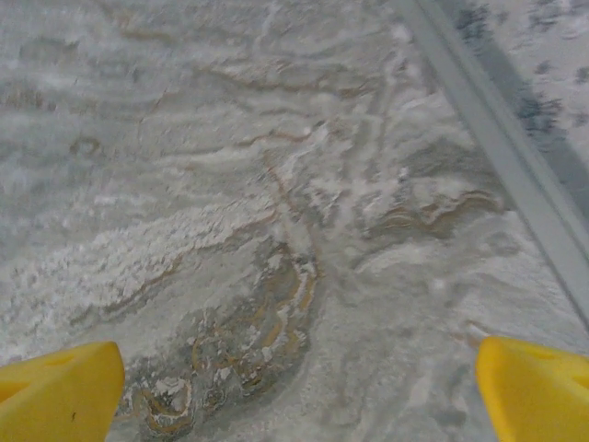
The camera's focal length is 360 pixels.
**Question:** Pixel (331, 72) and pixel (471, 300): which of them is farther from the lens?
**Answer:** pixel (331, 72)

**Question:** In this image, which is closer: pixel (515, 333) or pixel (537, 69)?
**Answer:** pixel (515, 333)

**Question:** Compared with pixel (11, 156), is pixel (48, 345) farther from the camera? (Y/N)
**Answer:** N

